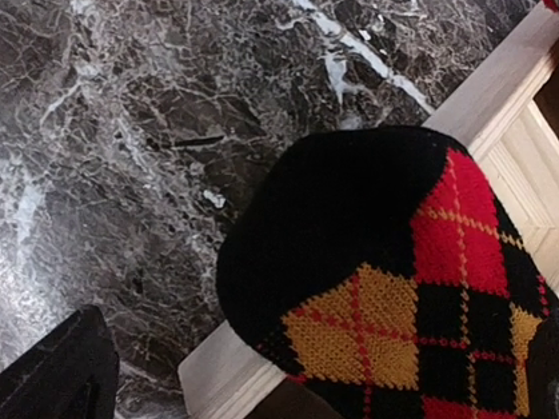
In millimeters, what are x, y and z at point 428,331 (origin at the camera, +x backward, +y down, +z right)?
(-115, 33, 39)

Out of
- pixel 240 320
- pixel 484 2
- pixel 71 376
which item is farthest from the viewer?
pixel 484 2

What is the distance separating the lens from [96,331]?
8.0 cm

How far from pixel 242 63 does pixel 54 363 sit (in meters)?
0.124

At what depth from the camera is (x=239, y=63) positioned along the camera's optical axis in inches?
6.25

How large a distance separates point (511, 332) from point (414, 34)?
0.128 meters

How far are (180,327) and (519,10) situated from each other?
219mm

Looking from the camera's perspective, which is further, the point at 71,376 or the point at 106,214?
the point at 106,214

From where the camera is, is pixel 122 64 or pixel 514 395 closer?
pixel 514 395

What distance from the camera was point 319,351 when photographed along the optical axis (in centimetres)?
10.5

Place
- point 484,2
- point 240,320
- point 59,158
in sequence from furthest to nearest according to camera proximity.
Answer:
1. point 484,2
2. point 59,158
3. point 240,320

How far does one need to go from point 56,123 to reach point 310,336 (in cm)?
10.7

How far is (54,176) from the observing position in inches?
5.55

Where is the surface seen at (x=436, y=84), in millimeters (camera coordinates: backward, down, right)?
(-183, -53, 67)

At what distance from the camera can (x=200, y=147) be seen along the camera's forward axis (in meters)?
0.155

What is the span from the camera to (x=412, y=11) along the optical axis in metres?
0.180

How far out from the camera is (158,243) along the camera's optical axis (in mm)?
151

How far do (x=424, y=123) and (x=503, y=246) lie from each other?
0.247ft

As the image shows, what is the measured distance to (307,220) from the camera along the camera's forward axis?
0.105m

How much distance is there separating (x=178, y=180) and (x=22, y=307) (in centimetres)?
7.1

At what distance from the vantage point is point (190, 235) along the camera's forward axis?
0.506ft

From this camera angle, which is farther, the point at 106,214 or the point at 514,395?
the point at 106,214

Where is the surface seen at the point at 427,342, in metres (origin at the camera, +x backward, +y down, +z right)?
(-0.115, 0.036, 0.039)
